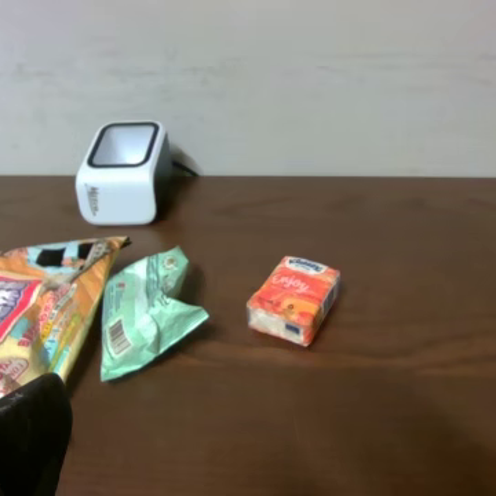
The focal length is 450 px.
Input: How must the orange carton at pixel 295,299 translate in the camera frame (left/right, up/down, forward/back) to arrive where the scanner at pixel 123,171 is? Use inches.
Output: left by 7.2 inches, up by 4.7 inches, forward by 5.8 inches
Input: The gripper's maximum opening is 0.96 inches. Is the orange carton at pixel 295,299 too wide to go between the fingers? Answer yes or no.
Output: yes
